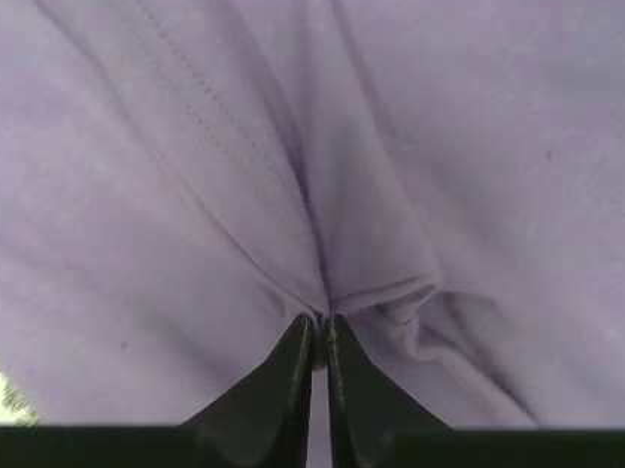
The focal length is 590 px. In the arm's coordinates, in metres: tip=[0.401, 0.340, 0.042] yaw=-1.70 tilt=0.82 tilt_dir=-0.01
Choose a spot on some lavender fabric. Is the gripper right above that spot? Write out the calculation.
Lavender fabric: at (461, 119)
Where the gripper would land: (327, 316)
Offset right in the image ≈ 0.037 m
Offset up in the image ≈ 0.054 m
Image right, in the arm's axes = (cos(yaw), sin(yaw)) = (cos(-1.70), sin(-1.70)) = (-0.129, -0.992)
Image up, in the arm's axes = (-sin(yaw), cos(yaw)) = (0.992, -0.129)
Move = offset right × image right + offset up × image up = 0.037 × (-0.129, -0.992) + 0.054 × (0.992, -0.129) = (0.049, -0.044) m
Target = tip + move = (0.401, 0.340) + (0.049, -0.044) = (0.450, 0.296) m
Distance to move = √(0.049² + (-0.044)²) = 0.066 m
Lined up (within 0.02 m)? 0.066 ≥ 0.02, so no
